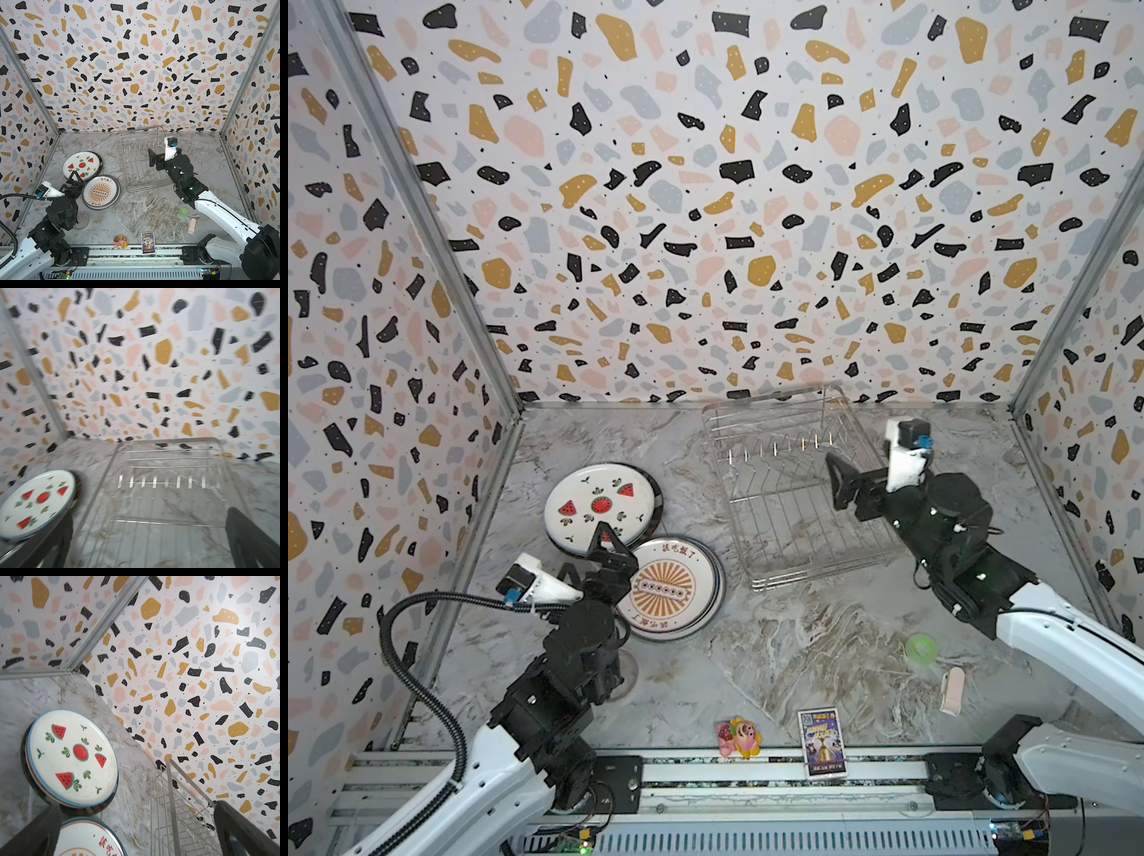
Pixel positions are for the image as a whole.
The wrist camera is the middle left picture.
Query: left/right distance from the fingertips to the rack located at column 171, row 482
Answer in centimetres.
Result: 7.2 centimetres right, approximately.
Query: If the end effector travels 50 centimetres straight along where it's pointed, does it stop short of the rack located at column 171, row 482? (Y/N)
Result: N
